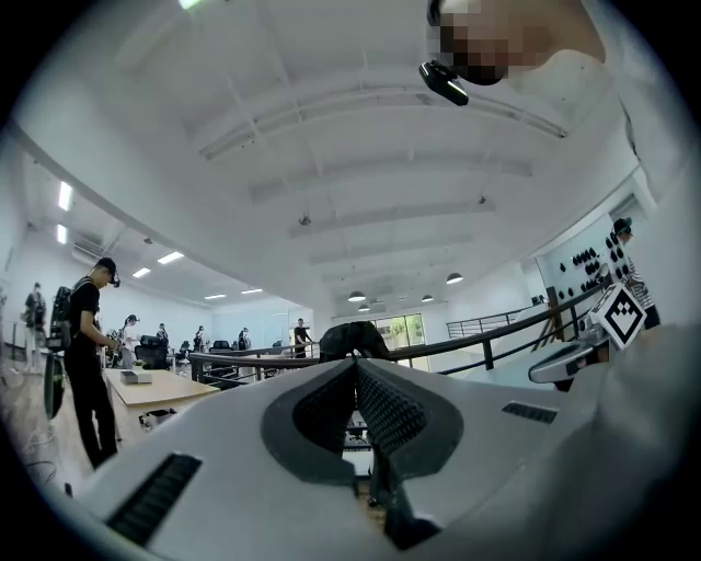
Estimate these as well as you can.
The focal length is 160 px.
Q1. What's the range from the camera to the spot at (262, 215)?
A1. 2.91 m

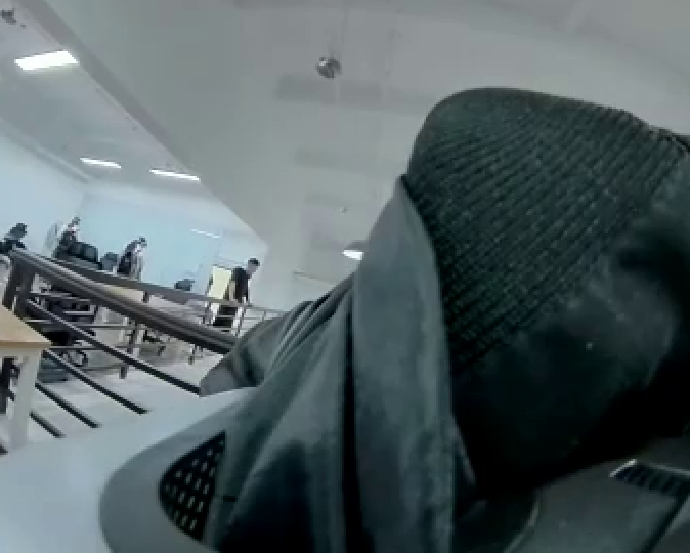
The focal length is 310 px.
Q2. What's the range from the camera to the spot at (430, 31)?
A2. 2.17 m

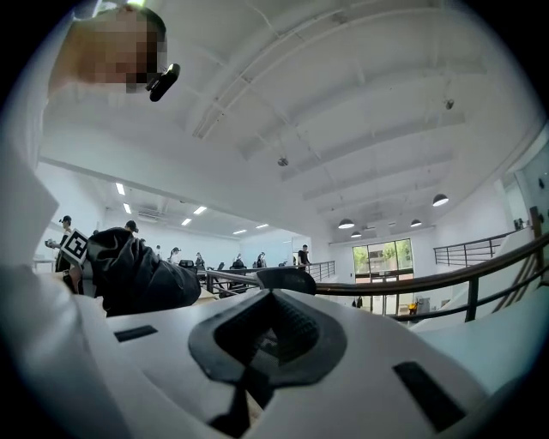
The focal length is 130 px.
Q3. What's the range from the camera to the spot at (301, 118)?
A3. 1.98 m

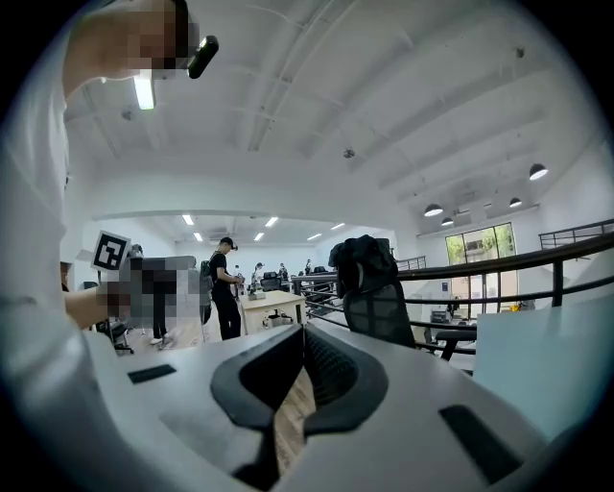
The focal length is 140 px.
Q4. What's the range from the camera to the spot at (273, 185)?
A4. 2.48 m

